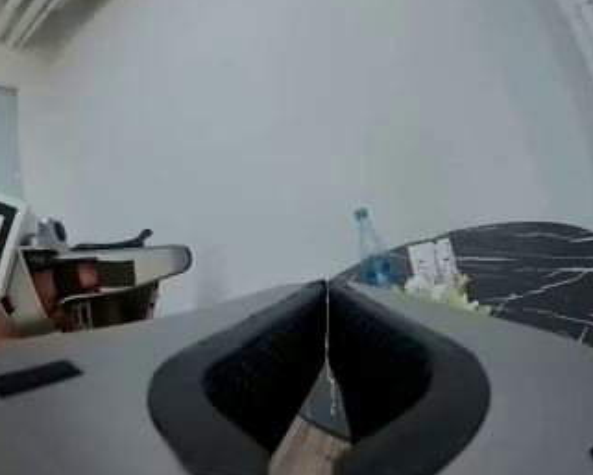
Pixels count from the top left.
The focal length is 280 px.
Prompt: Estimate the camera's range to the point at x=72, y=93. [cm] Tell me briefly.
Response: That's 160 cm.

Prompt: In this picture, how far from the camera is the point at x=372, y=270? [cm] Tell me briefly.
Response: 67 cm, roughly.

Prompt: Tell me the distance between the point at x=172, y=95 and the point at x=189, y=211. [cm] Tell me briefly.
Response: It comes to 59 cm.

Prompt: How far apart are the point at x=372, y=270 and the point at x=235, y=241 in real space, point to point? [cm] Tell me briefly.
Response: 76 cm or so.

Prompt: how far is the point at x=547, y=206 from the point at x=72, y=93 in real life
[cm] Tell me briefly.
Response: Approximately 283 cm.

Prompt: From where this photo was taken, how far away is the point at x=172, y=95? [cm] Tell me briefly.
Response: Close to 123 cm.

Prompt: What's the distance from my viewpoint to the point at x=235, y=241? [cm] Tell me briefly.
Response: About 128 cm.

